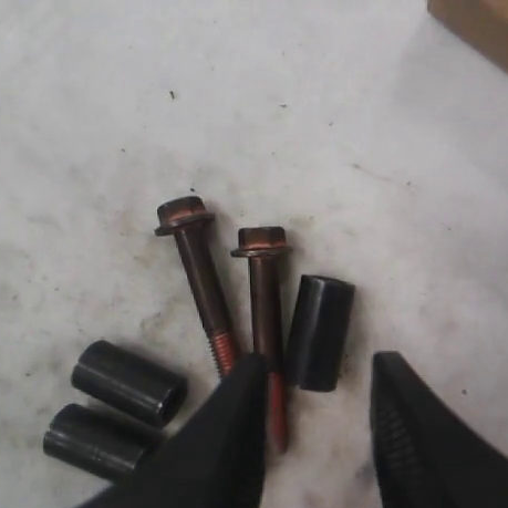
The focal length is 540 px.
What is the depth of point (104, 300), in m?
0.199
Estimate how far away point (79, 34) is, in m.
0.209
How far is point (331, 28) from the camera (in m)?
0.189
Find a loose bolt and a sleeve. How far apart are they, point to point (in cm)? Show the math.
Loose bolt: at (262, 304), depth ≈ 17.7 cm
Sleeve: at (320, 330), depth ≈ 16.7 cm
Difference across the image ≈ 2.0 cm
Depth difference = 17.7 - 16.7 = 1.0 cm
Distance = √(difference across the image² + depth difference²) = √(2.0² + 1.0²) = 2.2 cm
